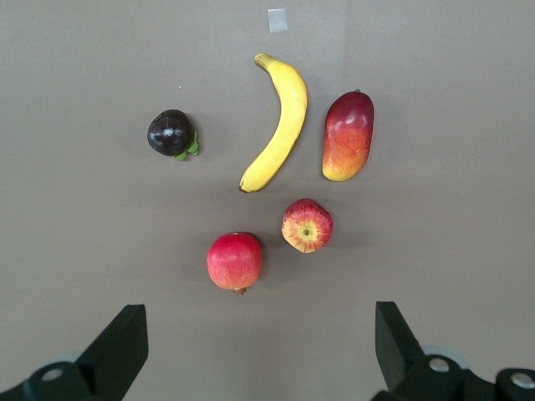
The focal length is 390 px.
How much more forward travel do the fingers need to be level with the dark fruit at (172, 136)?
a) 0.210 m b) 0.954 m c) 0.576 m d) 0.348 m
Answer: d
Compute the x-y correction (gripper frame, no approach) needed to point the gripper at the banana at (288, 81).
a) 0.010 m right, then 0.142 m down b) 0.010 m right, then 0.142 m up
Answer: b
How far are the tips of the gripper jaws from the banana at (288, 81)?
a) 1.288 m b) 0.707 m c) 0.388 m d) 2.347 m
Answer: c
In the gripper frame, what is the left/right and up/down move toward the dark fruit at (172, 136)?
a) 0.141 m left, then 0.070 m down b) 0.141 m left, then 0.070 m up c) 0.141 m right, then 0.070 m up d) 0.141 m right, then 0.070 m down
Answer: b
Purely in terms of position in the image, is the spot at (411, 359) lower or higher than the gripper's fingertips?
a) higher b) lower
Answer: b
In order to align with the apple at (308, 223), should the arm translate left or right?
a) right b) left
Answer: a
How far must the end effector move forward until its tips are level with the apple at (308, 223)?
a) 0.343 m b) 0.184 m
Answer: a
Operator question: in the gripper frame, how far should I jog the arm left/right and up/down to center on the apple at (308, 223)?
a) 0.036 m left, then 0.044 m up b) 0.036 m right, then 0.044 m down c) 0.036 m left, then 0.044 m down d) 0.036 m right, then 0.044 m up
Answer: b
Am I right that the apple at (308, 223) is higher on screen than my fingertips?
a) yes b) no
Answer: a
